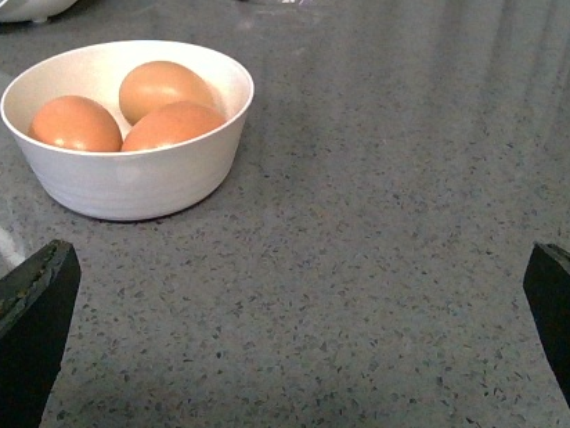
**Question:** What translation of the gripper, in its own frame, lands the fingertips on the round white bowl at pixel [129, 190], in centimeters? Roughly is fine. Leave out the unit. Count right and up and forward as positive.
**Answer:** -6, -7, 11

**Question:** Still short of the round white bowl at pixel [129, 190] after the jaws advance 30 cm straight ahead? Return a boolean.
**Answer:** false

